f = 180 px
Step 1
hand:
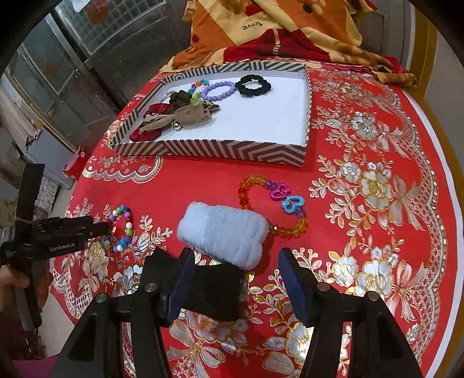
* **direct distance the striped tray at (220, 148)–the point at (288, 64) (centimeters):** 23.6
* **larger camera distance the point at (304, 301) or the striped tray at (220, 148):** striped tray at (220, 148)
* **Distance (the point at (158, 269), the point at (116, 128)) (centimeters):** 39.0
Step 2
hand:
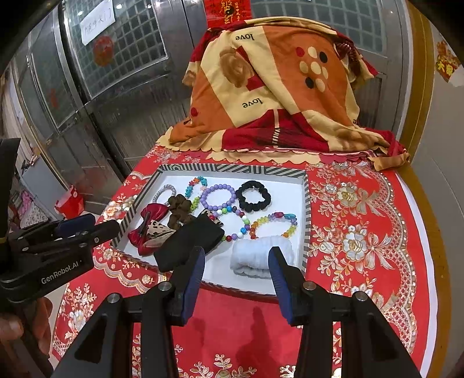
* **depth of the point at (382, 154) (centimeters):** 34.5
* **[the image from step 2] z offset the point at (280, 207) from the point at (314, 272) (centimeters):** 8.1
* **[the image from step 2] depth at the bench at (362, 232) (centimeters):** 25.0
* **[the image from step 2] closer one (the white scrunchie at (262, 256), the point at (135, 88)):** white scrunchie at (262, 256)
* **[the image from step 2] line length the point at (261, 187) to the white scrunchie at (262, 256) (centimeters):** 15.0
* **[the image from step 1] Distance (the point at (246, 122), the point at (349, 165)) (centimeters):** 15.6
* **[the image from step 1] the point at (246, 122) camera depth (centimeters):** 24.2
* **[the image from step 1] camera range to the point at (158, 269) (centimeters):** 16.5
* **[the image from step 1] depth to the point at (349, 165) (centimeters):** 18.1
